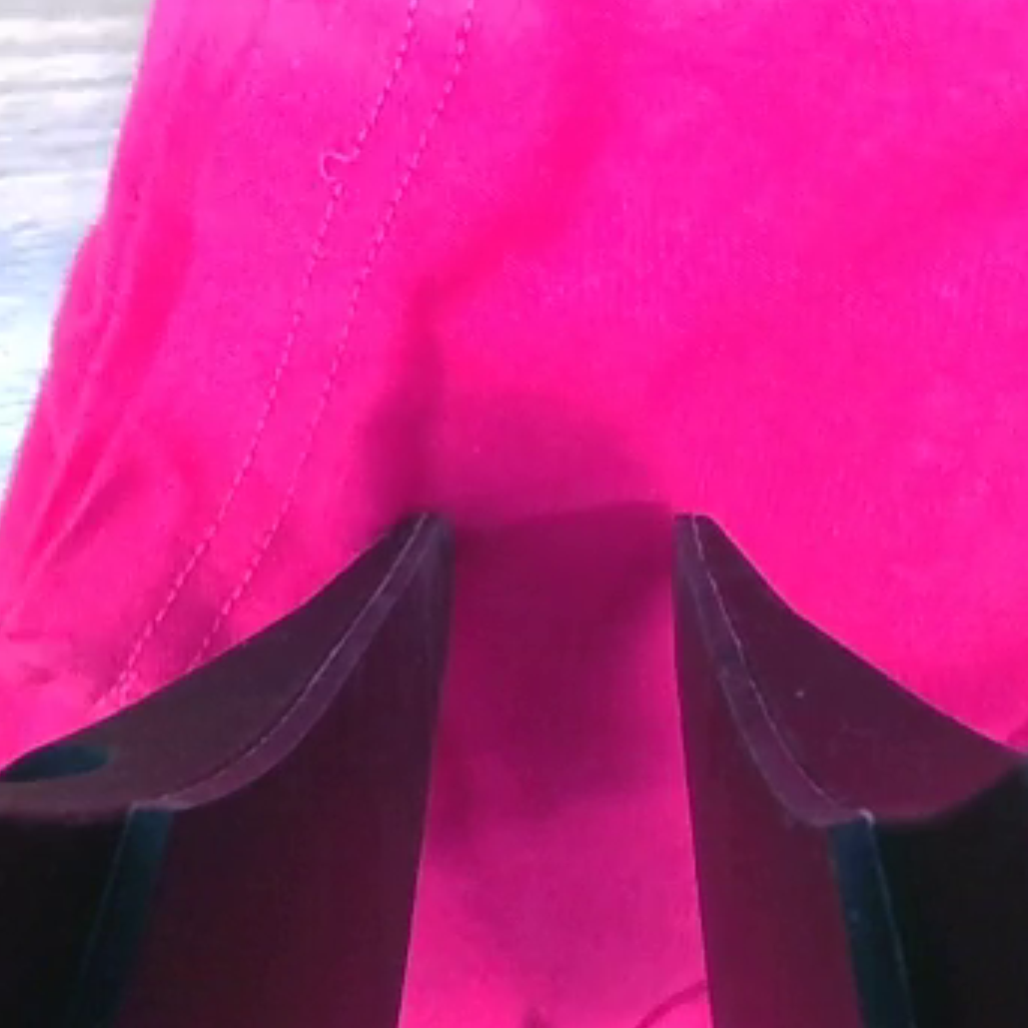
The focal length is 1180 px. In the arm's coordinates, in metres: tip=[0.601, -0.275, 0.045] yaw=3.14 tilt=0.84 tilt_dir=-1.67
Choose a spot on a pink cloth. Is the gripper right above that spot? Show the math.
Pink cloth: at (942, 124)
Where the gripper would land: (553, 533)
Offset right in the picture ≈ 0.052 m
Offset up in the picture ≈ 0.054 m
Picture right, in the arm's axes = (cos(yaw), sin(yaw)) = (cos(3.14), sin(3.14)) = (-1.000, 0.002)
Picture up, in the arm's axes = (-sin(yaw), cos(yaw)) = (-0.002, -1.000)
Move = offset right · picture right + offset up · picture up = 0.052 · (-1.000, 0.002) + 0.054 · (-0.002, -1.000) = (-0.052, -0.054) m
New position = tip + move = (0.601, -0.275) + (-0.052, -0.054) = (0.549, -0.329) m
Length of the move = √((-0.052)² + (-0.054)²) = 0.075 m
Lined up (within 0.02 m)? 0.075 ≥ 0.02, so no
